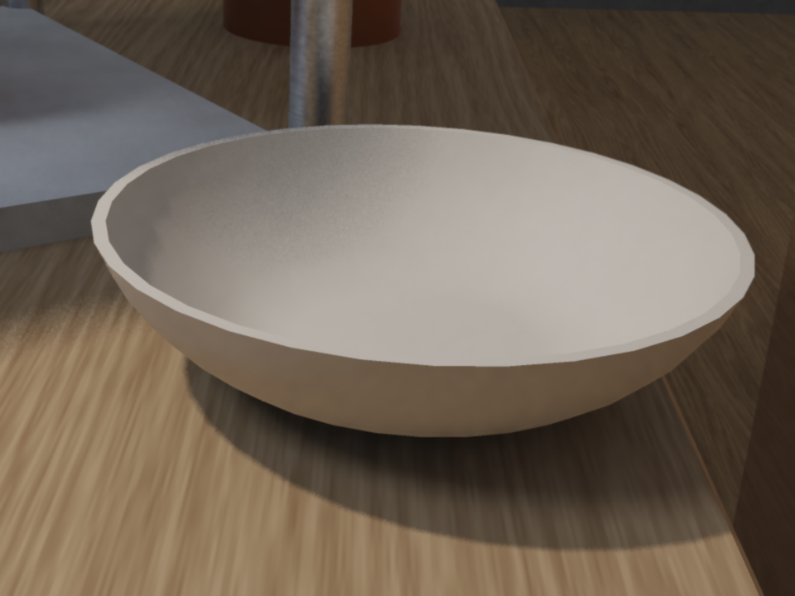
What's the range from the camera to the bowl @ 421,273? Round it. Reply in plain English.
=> Somewhere near 33 cm.
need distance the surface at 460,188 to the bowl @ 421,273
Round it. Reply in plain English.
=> Best guess: 3 cm.
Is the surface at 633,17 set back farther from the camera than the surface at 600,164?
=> Yes.
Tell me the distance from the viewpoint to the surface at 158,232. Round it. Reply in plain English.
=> 30 cm.
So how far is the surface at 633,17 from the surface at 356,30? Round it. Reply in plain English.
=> It comes to 338 cm.
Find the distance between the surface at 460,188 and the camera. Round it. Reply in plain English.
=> Close to 34 cm.
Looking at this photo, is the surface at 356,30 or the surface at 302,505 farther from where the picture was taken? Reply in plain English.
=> The surface at 356,30 is the farther one.
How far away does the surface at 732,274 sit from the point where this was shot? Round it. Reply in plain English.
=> 27 cm from the camera.
